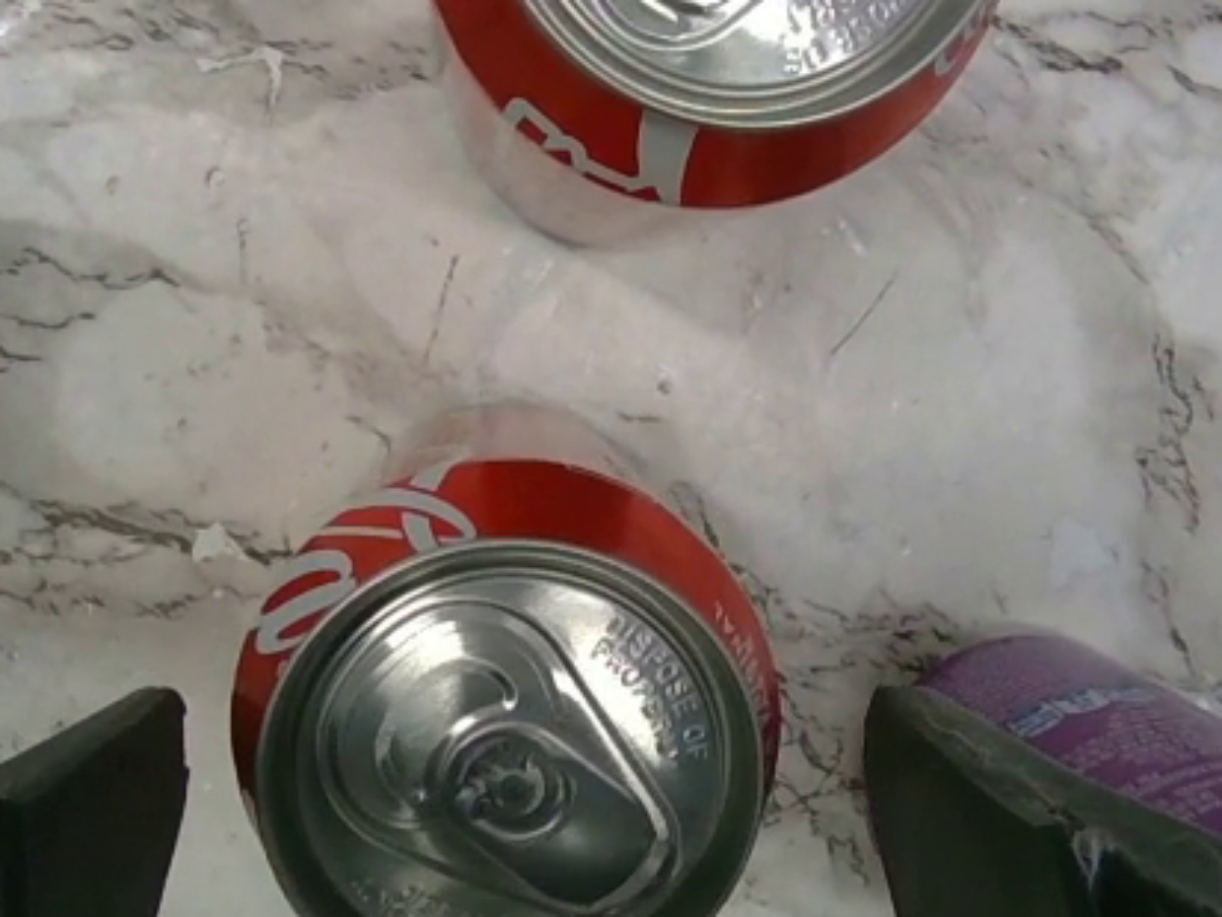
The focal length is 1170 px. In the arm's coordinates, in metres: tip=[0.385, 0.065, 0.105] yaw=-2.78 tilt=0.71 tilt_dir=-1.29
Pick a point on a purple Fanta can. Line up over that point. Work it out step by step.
Purple Fanta can: at (1084, 708)
Going straight down, the gripper lands at: (526, 707)
Gap right in the picture ≈ 0.097 m
Gap up in the picture ≈ -0.015 m
Picture right, in the arm's axes = (cos(yaw), sin(yaw)) = (cos(-2.78), sin(-2.78)) = (-0.935, -0.354)
Picture up, in the arm's axes = (-sin(yaw), cos(yaw)) = (0.354, -0.935)
Move = gap right × picture right + gap up × picture up = 0.097 × (-0.935, -0.354) + (-0.015) × (0.354, -0.935) = (-0.096, -0.020) m
Target = tip + move = (0.385, 0.065) + (-0.096, -0.020) = (0.289, 0.045) m
Length of the move = √((-0.096)² + (-0.020)²) = 0.098 m
Lined up before moving (within 0.02 m)? 0.098 ≥ 0.02, so no
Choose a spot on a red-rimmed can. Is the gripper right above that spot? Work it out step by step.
Red-rimmed can: at (708, 28)
Going straight down, the gripper lands at: (526, 707)
Gap right in the picture ≈ 0.017 m
Gap up in the picture ≈ 0.075 m
Picture right, in the arm's axes = (cos(yaw), sin(yaw)) = (cos(-2.78), sin(-2.78)) = (-0.935, -0.354)
Picture up, in the arm's axes = (-sin(yaw), cos(yaw)) = (0.354, -0.935)
Move = gap right × picture right + gap up × picture up = 0.017 × (-0.935, -0.354) + 0.075 × (0.354, -0.935) = (0.011, -0.076) m
Target = tip + move = (0.385, 0.065) + (0.011, -0.076) = (0.396, -0.011) m
Length of the move = √(0.011² + (-0.076)²) = 0.077 m
Lined up (within 0.02 m)? 0.077 ≥ 0.02, so no
